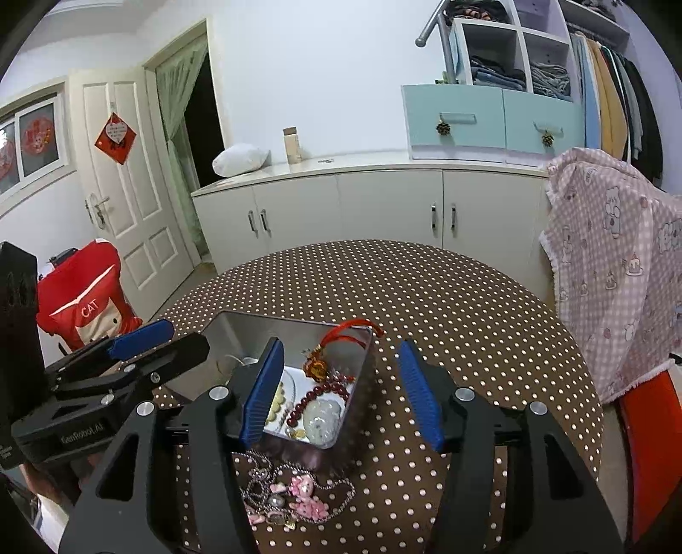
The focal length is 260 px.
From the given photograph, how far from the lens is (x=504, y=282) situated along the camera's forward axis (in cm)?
29.9

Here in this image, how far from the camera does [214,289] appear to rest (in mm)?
392

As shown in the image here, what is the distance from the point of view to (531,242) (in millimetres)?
780

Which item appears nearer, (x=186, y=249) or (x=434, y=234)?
(x=434, y=234)

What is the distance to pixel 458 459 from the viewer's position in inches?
1.90

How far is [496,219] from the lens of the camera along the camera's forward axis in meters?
0.791

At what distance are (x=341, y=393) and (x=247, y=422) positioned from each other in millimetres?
153

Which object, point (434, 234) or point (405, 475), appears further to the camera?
point (434, 234)

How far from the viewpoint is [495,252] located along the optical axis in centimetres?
85.4

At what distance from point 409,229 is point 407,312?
0.683 metres

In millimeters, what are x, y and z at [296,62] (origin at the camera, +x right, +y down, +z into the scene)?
(-234, -1144, 1037)

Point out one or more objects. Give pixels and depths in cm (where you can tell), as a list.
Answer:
- red bag (85, 298)
- silver metal tin (256, 330): 22.1 cm
- dark red bead bracelet (317, 389)
- round table (448, 298): 29.5 cm
- red corded charm (316, 367): 21.6 cm

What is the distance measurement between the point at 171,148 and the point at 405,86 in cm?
197.7

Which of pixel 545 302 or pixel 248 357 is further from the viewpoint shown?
pixel 545 302

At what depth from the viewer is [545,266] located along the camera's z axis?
0.802 meters

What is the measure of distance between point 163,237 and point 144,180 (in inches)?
19.52

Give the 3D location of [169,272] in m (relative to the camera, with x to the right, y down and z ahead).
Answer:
(-1.386, -0.044, 1.814)

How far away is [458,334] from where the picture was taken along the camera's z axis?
245mm
